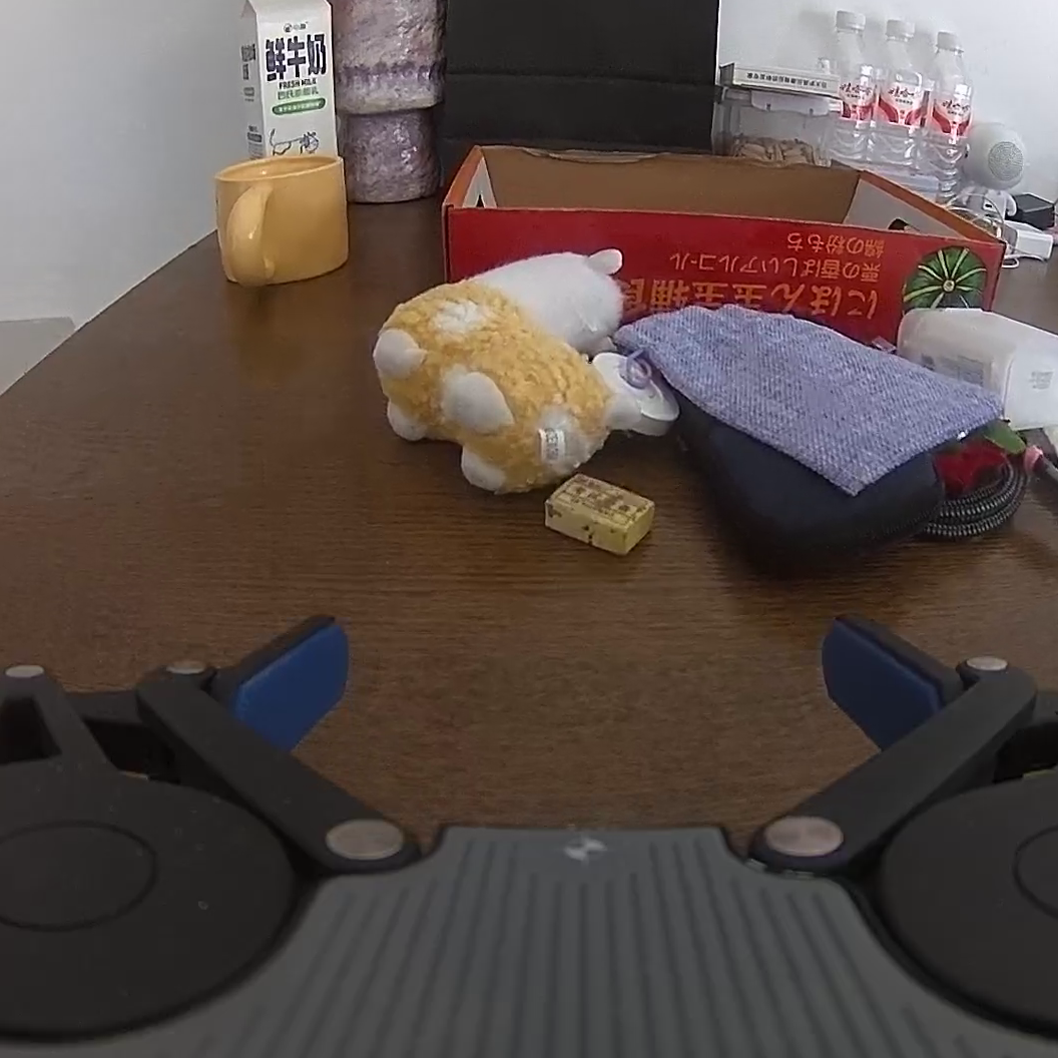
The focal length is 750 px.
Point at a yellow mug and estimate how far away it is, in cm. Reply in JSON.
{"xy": [282, 208], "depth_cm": 44.6}
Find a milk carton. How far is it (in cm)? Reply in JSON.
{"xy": [288, 50], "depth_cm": 55.9}
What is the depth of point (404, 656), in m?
0.20
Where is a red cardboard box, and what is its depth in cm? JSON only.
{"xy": [844, 248], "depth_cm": 38.3}
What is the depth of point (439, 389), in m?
0.26
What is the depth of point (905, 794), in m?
0.06
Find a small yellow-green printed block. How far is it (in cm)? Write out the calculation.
Pixel: (604, 516)
Edges: (552, 495), (647, 532)
Span in pixels = sqrt((647 - 552)^2 + (532 - 495)^2) = 102 px
Actual span ≈ 3.4 cm
Depth = focal length * actual span / span in pixels = 750 * 3.4 / 102 = 25.0 cm
